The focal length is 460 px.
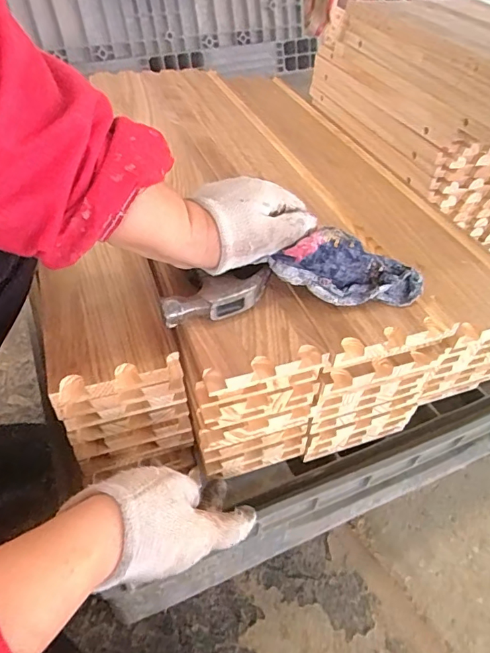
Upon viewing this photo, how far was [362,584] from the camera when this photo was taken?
1.724 feet

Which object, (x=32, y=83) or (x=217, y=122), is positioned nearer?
(x=32, y=83)

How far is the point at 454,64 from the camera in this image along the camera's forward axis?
49.9 cm

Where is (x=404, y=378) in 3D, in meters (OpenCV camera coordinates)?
(0.142, 0.046, 0.404)

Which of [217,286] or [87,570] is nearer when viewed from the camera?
[87,570]

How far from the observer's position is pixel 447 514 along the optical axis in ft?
1.90

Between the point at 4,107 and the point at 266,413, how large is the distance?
10.45 inches

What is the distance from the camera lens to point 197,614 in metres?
0.50

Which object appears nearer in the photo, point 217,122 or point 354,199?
point 354,199

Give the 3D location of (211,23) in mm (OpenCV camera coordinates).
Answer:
(-121, -1090, 1676)

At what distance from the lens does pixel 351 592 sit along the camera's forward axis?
1.704 ft

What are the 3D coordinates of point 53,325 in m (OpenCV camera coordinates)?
(-0.155, -0.001, 0.378)

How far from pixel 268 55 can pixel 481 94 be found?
142.8 centimetres

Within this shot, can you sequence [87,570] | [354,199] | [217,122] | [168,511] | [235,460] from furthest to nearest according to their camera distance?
[217,122] > [354,199] > [235,460] > [168,511] > [87,570]

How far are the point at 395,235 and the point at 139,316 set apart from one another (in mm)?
295

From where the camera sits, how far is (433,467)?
0.61 metres

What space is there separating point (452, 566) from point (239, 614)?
256 millimetres

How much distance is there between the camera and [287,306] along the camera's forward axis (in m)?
0.38

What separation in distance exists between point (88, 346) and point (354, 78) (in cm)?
55.5

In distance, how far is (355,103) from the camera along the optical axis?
2.189 feet

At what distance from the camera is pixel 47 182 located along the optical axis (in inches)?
10.52

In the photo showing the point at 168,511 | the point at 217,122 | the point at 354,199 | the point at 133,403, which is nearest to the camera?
the point at 168,511

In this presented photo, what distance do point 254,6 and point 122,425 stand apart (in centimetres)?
190.5
